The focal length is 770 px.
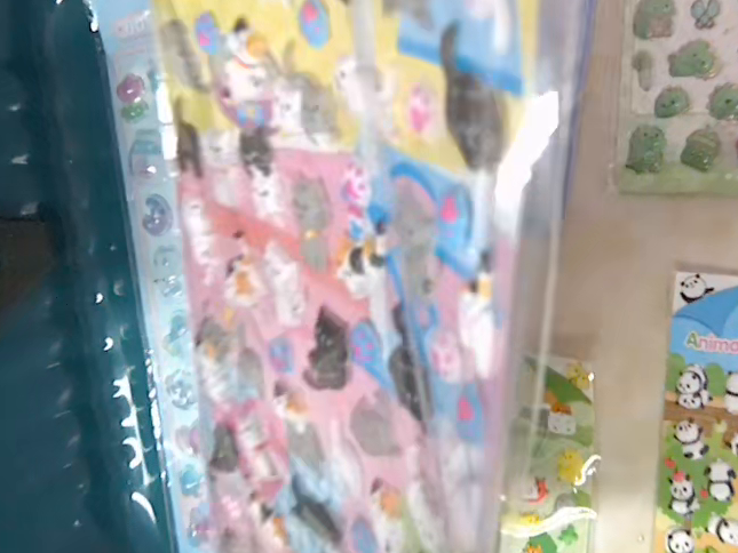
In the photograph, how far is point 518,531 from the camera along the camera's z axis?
293 millimetres

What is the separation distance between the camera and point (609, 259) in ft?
0.969

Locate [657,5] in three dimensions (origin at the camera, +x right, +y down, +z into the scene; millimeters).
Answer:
(122, -107, 306)

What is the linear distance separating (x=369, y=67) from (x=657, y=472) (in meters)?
0.231

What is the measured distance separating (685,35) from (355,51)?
256 millimetres

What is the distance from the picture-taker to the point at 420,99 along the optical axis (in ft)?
0.273

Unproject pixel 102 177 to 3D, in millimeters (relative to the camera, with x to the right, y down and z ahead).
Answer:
(-86, -31, 268)

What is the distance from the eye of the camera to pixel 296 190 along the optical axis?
10.8cm

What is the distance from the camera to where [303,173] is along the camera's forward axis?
10.6 cm

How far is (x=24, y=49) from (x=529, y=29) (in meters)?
0.233

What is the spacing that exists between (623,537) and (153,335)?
0.178 meters

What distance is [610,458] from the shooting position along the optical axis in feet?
0.924

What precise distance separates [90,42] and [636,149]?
20.2 cm

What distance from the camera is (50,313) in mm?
268

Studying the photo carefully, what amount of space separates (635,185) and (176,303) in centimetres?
17.7

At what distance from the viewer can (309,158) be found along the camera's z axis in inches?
4.08

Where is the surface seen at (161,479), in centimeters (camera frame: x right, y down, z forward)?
(-6.6, 6.2, 27.0)

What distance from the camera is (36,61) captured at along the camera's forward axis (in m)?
0.265
